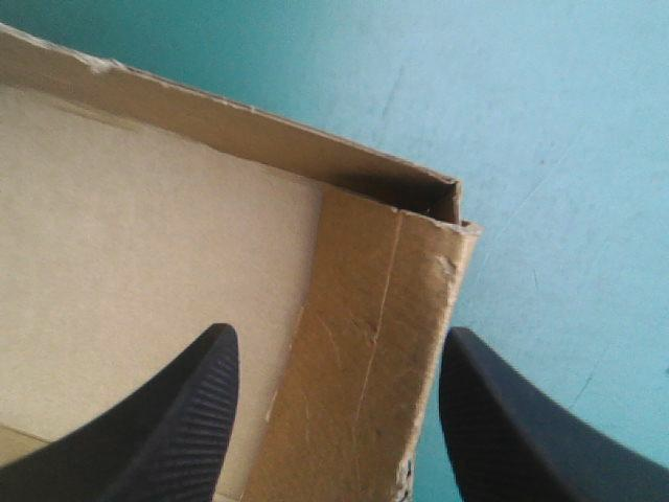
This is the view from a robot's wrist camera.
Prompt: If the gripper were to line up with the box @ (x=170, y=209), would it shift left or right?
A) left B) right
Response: A

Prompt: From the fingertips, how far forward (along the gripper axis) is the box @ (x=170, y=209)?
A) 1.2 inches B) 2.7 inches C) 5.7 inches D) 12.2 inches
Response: C

